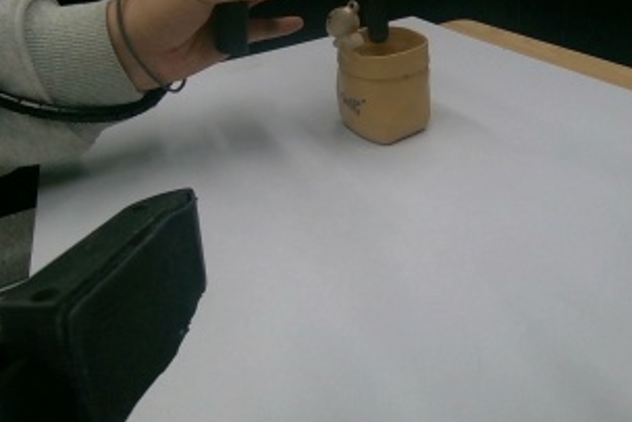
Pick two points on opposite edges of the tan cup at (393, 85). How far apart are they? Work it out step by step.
True size ≈ 7.5 cm
Edges: (337, 85), (429, 85)
Apparent size = 429 - 337 = 92 px
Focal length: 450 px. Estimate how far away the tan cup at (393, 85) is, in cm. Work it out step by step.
Distance = focal length × true size / apparent size = 450 × 7.5 / 92 = 36.7 cm
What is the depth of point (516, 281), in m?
0.244
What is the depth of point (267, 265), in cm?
26.5
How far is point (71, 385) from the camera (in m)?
0.055
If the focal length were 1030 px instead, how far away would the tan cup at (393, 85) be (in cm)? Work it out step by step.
Distance = focal length × true size / apparent size = 1030 × 7.5 / 92 = 84.0 cm
